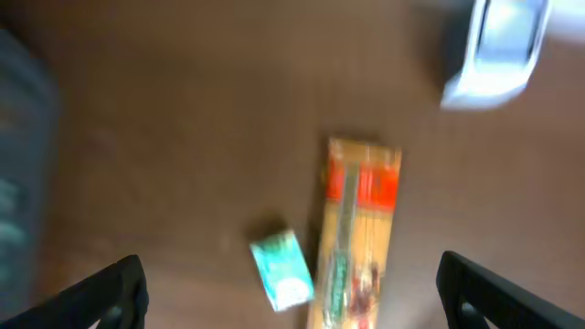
### Are the fingertips left or right of the pasta pack from this viewpoint?
left

### The scanner is fixed in place; which horizontal direction should the pasta pack be shifted to reach it?
right

### are the fingers sitting to the left of the box at pixel [283, 268]?
no

### In which vertical direction within the image would the gripper move toward the scanner?
up

